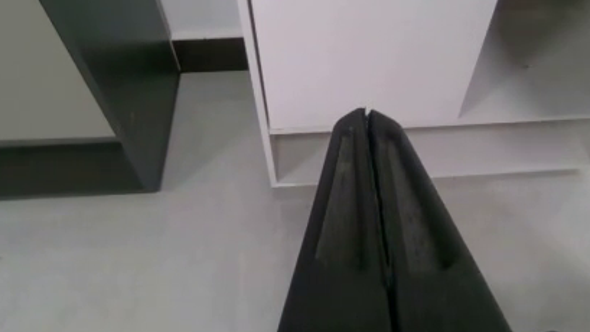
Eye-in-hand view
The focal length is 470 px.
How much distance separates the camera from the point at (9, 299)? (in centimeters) 47.0 cm
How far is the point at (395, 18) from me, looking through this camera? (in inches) 13.2 in
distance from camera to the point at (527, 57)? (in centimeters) 47.3 cm
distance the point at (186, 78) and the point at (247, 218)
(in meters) 0.217 m
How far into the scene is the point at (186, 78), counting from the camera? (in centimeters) 60.9 cm
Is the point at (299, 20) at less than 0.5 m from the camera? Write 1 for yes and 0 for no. 1
